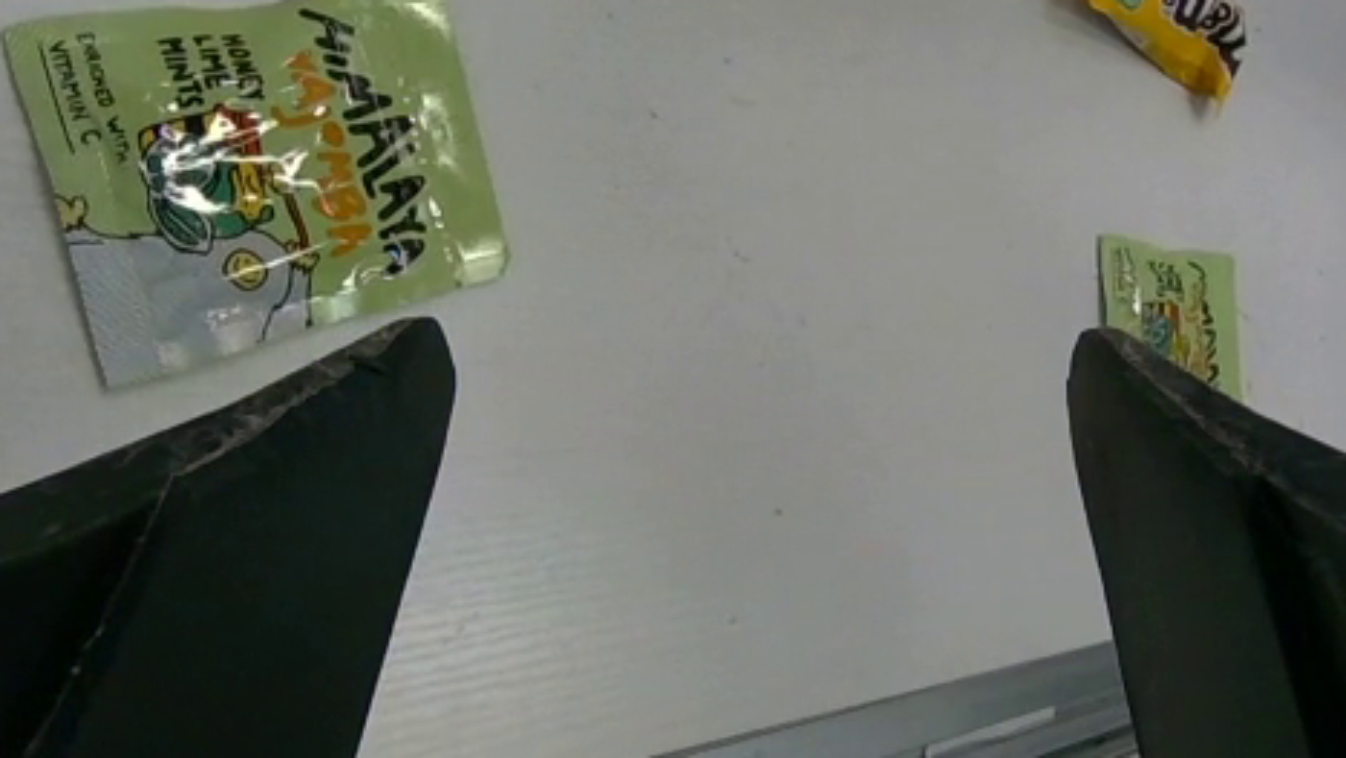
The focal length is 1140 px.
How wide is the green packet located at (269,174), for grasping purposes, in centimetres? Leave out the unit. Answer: 10.6
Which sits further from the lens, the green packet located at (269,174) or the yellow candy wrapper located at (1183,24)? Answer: yellow candy wrapper
